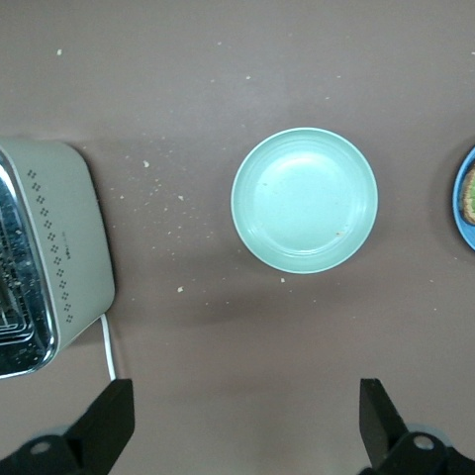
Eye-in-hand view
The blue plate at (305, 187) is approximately 19.7 centimetres in width.
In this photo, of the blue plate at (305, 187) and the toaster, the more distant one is the blue plate.
